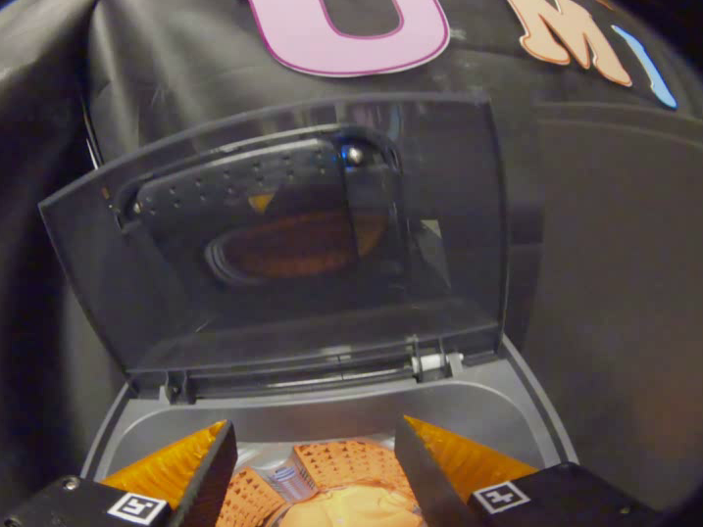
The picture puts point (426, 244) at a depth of 21.2 cm.
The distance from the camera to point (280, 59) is 34.3 cm.
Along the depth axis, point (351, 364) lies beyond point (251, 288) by 3.3 cm.
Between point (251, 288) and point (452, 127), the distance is 18.3 cm.
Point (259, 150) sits 17.5 cm from the camera.
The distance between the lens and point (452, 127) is 18.0 cm.
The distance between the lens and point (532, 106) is 36.8 cm.
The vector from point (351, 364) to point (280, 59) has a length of 43.6 cm.
